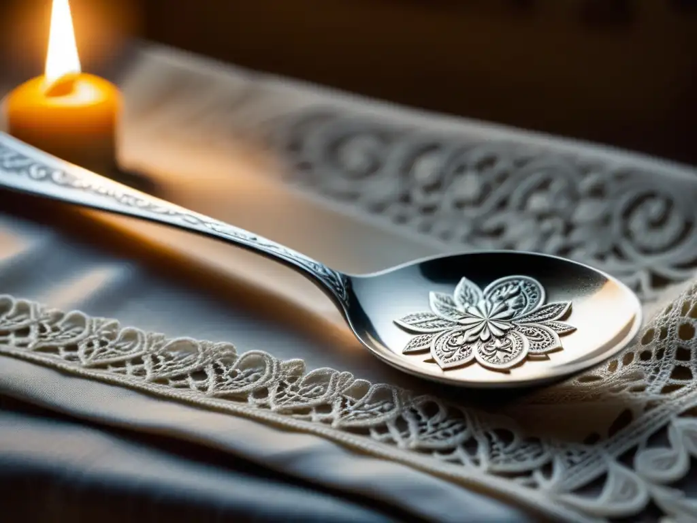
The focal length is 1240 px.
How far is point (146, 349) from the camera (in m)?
0.250
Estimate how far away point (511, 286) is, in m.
0.263
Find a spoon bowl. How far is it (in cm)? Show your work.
Position in the image: (486, 366)
Opposite edges: (346, 315), (640, 319)
Size in pixels = √((640 − 346)² + (319 − 315)²) = 294 px
Actual size ≈ 6.0 cm
Depth = focal length × actual size ÷ size in pixels = 1240 × 6.0 ÷ 294 = 25.3 cm
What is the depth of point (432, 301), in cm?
26.3
